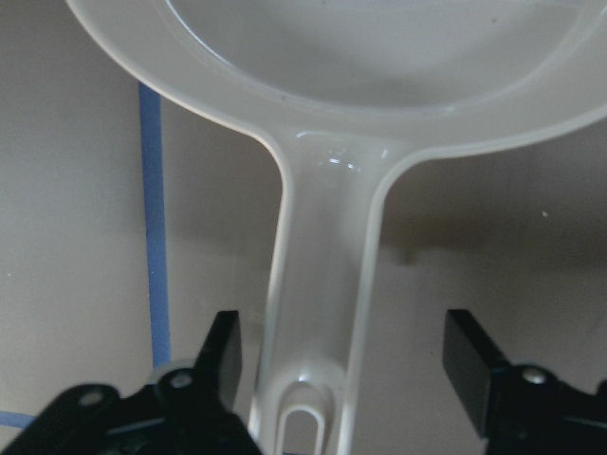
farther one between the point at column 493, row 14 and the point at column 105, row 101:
The point at column 105, row 101.
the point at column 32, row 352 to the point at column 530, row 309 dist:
0.253 m.
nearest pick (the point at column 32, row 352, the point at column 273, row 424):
The point at column 273, row 424.
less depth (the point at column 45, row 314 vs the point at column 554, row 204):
The point at column 554, row 204.
